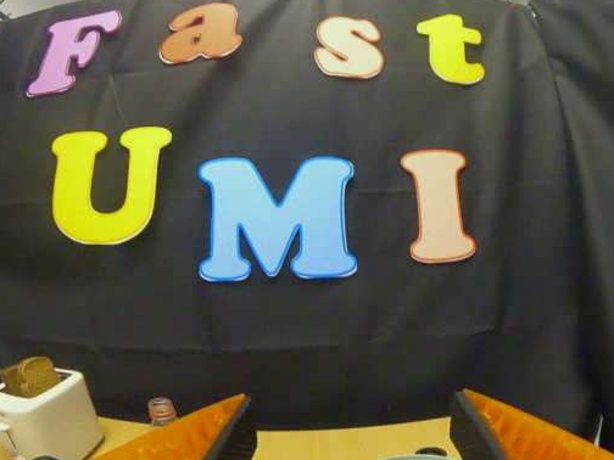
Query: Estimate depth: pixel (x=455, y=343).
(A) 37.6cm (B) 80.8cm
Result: B
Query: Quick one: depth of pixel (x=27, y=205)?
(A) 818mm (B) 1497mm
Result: A
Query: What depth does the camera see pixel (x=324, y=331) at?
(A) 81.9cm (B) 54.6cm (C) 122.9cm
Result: A
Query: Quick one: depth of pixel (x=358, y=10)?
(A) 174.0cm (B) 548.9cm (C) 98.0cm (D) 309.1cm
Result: C
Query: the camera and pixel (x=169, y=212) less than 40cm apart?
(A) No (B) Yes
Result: A
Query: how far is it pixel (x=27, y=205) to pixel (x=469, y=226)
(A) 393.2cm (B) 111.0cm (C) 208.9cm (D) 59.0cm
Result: B
